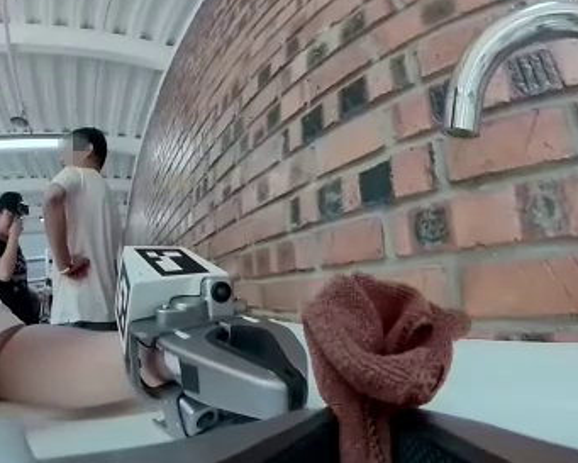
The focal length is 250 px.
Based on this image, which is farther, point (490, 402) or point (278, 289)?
point (278, 289)

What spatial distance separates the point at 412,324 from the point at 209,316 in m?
0.17

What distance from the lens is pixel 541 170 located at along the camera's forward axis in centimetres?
13.8

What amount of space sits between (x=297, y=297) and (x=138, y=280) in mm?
254

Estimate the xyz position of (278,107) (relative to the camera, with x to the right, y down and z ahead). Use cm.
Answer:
(-2.6, -22.0, 46.3)

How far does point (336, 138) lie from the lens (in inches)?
13.20

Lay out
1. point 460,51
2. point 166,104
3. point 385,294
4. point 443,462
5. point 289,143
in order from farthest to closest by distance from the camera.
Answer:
point 166,104 → point 289,143 → point 460,51 → point 385,294 → point 443,462

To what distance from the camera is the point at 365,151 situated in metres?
0.29

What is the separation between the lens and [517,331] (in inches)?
5.55

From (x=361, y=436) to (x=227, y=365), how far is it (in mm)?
82

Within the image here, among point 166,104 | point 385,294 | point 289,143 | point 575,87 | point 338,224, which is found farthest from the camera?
point 166,104

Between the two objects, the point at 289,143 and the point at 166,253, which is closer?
the point at 166,253

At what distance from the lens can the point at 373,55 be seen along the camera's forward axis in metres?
0.29

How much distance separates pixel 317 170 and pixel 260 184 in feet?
0.54

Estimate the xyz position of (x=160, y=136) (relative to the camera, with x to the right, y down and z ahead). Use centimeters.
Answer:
(-86.4, -63.0, 172.3)

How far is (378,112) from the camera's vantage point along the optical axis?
0.920 ft

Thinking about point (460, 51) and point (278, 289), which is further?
point (278, 289)

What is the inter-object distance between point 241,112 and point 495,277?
23.55 inches

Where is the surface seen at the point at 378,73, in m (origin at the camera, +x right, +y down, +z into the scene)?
(0.095, -0.196, 0.284)

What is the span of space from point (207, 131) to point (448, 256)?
0.79 metres

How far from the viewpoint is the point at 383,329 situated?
0.09m

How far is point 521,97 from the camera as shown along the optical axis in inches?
6.00

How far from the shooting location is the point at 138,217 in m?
2.77
